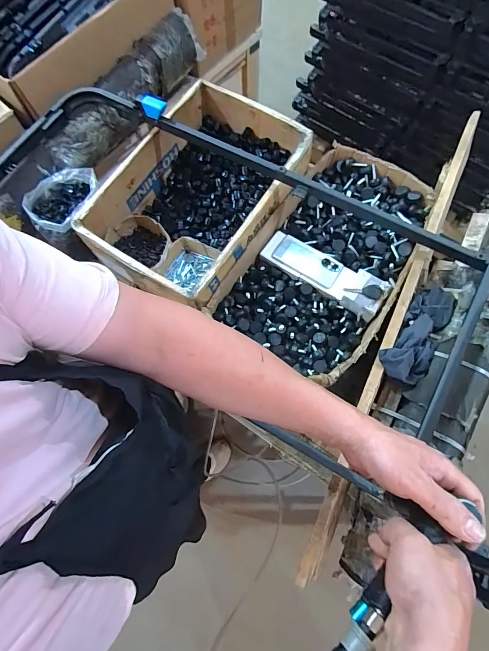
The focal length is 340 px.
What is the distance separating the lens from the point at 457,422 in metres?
0.593

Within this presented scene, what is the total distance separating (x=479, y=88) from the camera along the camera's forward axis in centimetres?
114.1

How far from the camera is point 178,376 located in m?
0.377

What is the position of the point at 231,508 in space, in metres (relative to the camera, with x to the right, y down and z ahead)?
(-0.052, 0.726, 1.355)

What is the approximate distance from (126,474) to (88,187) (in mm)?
729

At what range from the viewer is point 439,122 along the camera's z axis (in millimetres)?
1333

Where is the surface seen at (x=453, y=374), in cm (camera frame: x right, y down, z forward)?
(38.2, 9.0, 62.6)

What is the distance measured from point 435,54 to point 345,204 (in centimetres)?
89.9

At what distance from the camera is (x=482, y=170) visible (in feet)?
4.422

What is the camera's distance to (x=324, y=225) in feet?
2.911

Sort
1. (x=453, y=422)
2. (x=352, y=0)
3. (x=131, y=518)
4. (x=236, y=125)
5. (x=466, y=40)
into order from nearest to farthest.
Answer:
(x=131, y=518)
(x=453, y=422)
(x=236, y=125)
(x=466, y=40)
(x=352, y=0)

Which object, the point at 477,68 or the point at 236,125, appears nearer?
the point at 236,125

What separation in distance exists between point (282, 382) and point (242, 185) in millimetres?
687

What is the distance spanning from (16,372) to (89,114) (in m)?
0.822

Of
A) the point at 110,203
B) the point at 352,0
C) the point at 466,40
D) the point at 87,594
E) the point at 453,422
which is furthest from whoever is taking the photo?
the point at 352,0

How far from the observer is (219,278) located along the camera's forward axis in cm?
74.6

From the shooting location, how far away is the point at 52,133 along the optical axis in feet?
2.715

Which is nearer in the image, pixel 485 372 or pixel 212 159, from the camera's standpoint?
pixel 485 372

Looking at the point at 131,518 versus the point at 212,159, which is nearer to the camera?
the point at 131,518

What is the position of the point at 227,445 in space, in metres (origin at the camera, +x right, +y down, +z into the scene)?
(-0.070, 0.492, 1.401)

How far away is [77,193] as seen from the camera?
834 millimetres

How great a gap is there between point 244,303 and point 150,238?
12.88 inches

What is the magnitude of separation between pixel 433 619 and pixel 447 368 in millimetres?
460
